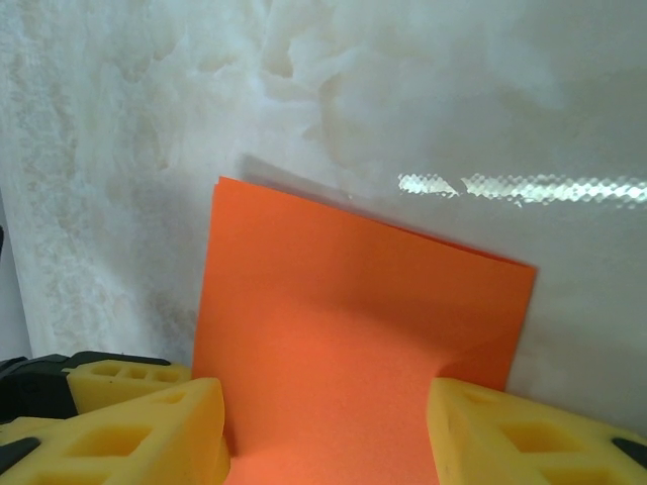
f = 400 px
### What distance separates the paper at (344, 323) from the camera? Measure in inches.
4.0in.

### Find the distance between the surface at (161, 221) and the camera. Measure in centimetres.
18.5cm.

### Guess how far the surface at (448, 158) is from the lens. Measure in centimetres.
8.4cm.

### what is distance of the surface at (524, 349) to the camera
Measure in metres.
0.080m.

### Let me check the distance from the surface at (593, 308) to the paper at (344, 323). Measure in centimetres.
5.4cm.

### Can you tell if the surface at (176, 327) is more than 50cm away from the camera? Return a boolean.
False

